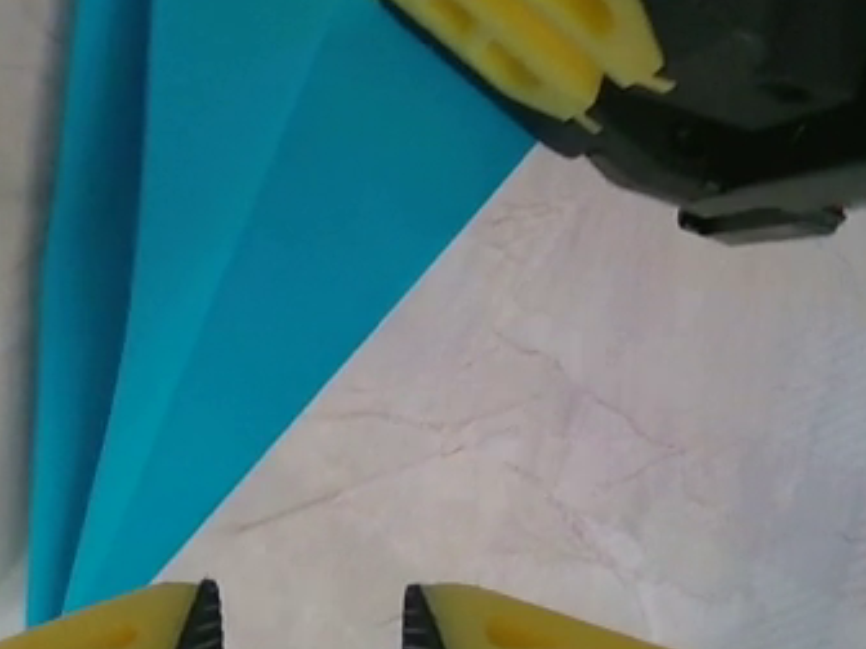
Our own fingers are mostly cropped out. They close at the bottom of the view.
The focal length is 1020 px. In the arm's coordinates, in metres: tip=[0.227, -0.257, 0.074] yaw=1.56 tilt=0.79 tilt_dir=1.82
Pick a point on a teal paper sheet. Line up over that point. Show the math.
Teal paper sheet: pixel (274, 158)
Going straight down, the gripper lands at: (4, 443)
Gap right in the image: about 0.045 m
Gap up in the image: about 0.032 m
Image right, in the arm's axes = (cos(yaw), sin(yaw)) = (cos(1.56), sin(1.56)) = (0.011, 1.000)
Image up, in the arm's axes = (-sin(yaw), cos(yaw)) = (-1.000, 0.011)
Move = gap right * image right + gap up * image up = 0.045 * (0.011, 1.000) + 0.032 * (-1.000, 0.011) = (-0.032, 0.045) m
Goal = tip + move = (0.227, -0.257) + (-0.032, 0.045) = (0.195, -0.212) m
Length of the move = sqrt((-0.032)^2 + 0.045^2) = 0.055 m
Lined up before the move (within 0.02 m)? 0.055 >= 0.02, so no
